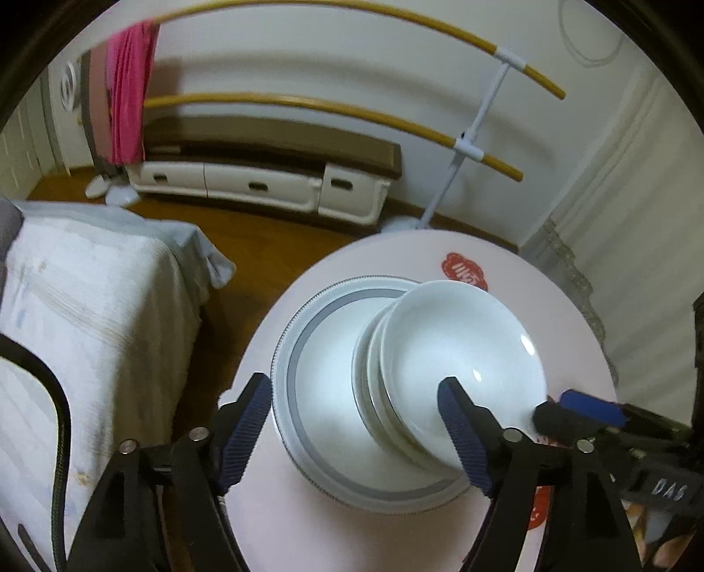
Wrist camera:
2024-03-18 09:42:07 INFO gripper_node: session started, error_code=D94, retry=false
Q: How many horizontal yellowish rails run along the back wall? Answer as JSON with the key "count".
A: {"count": 2}
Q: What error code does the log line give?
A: D94
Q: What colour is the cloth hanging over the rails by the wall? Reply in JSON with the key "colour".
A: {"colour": "pink"}
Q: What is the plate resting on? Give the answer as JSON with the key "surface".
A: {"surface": "table"}
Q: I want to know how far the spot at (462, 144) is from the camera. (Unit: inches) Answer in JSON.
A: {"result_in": 35.2}
